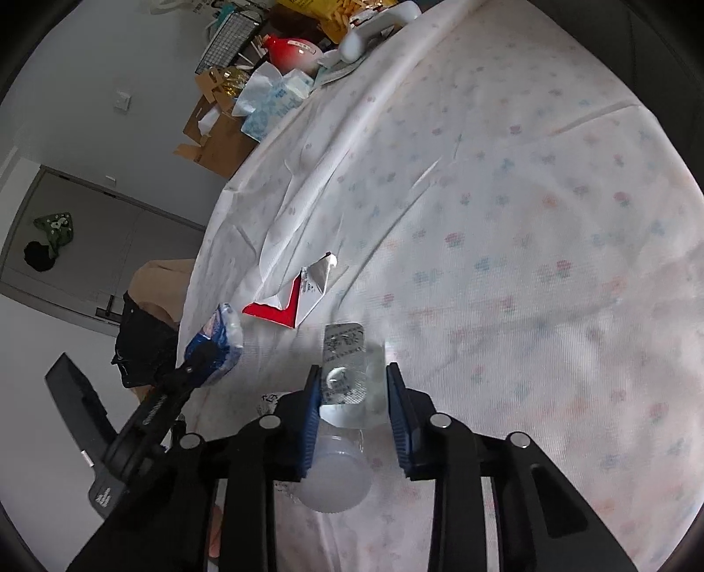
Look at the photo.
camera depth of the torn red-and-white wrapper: 19.1 cm
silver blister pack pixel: (343, 360)
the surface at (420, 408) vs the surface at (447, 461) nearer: the surface at (447, 461)
